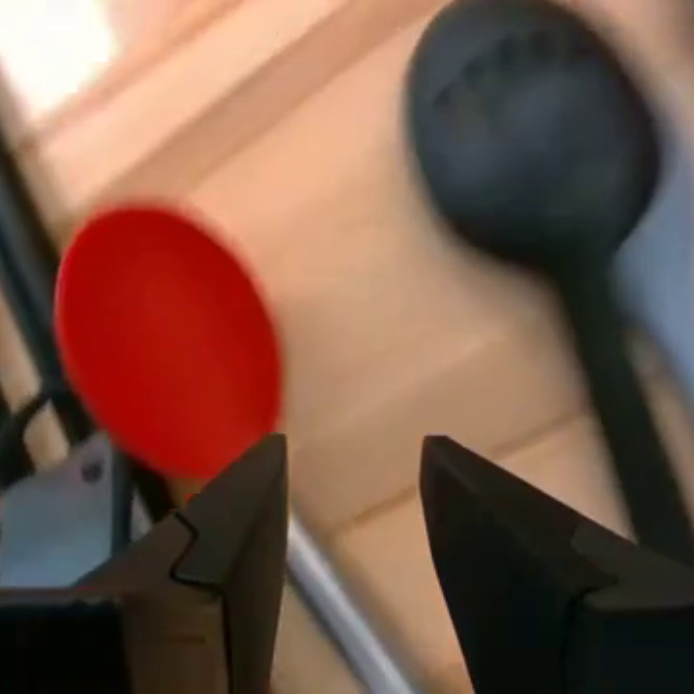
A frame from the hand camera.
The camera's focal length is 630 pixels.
Measured along the approach axis, the fingertips are short of the grey spoon at [679, 251] by 4.2 in.
The lateral shift required before the jaws line up with the grey spoon at [679, 251] is 4.5 in to the right.
The camera sees the black spoon at [536, 133] at a depth of 8.0 in.
From where the picture was taken, the red spatula at [166, 338] is about 8.7 in away.
In the camera picture, the vertical way to aim at the grey spoon at [679, 251] is up.
Aligning the TCP with the black spoon at [536, 133] requires a shift to the right.
Laterally, the red spatula at [166, 338] lies away from the gripper tips by 2.3 in to the left.
